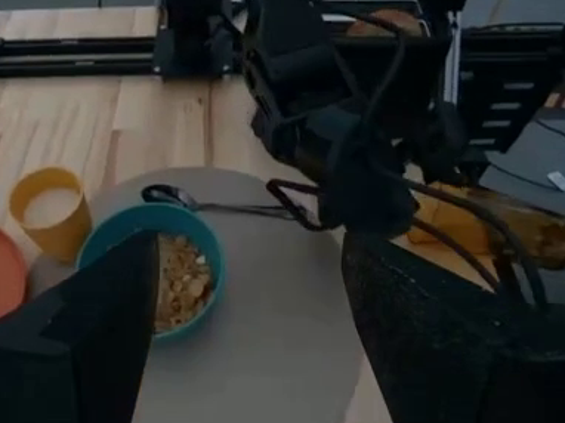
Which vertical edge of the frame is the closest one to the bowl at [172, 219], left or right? left
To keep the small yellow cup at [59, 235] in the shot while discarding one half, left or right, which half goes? right
